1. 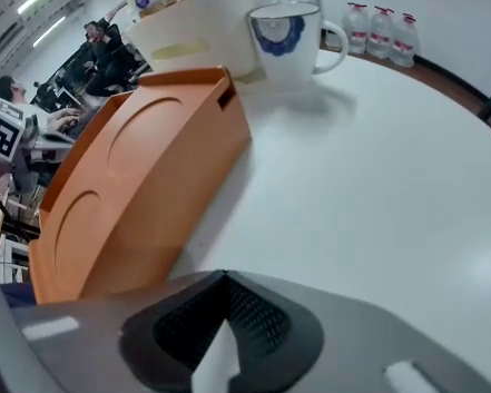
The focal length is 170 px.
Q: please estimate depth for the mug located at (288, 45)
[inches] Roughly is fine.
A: 5 inches
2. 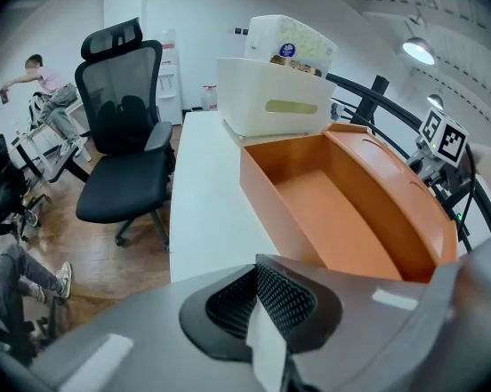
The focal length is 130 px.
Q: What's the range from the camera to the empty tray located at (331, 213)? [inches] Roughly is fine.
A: 6 inches
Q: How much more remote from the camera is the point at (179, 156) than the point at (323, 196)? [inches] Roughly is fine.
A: 1 inch
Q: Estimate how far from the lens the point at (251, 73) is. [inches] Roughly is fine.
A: 5 inches
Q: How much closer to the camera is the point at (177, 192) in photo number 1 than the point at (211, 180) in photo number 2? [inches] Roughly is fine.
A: 2 inches
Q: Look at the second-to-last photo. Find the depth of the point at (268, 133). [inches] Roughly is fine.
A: 7 inches
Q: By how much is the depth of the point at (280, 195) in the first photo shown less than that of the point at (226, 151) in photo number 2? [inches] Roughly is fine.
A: 2 inches
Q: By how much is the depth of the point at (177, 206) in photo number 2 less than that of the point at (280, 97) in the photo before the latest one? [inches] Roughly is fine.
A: 2 inches
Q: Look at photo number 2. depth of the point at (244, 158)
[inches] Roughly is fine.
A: 6 inches
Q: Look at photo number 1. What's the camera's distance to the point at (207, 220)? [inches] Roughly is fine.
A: 6 inches
